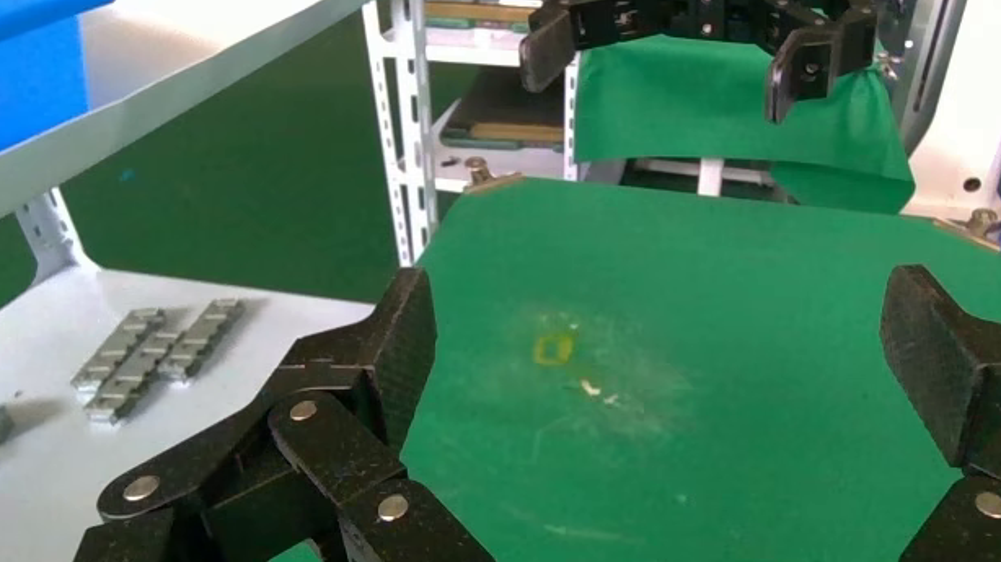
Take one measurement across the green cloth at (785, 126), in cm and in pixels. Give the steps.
Actual span ~ 74.6 cm
Opposite edges: (581, 86), (903, 149)
Apparent span = sqrt((903 - 581)**2 + (149 - 86)**2) = 328 px
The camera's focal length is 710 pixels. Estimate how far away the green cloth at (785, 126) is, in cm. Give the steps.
Depth = focal length * actual span / apparent span = 710 * 74.6 / 328 = 161.5 cm
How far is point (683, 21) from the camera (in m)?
0.366
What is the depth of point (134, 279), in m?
0.929
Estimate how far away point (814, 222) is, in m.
0.877
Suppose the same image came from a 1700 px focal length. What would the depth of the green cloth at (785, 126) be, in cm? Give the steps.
Depth = focal length * actual span / apparent span = 1700 * 74.6 / 328 = 386.6 cm
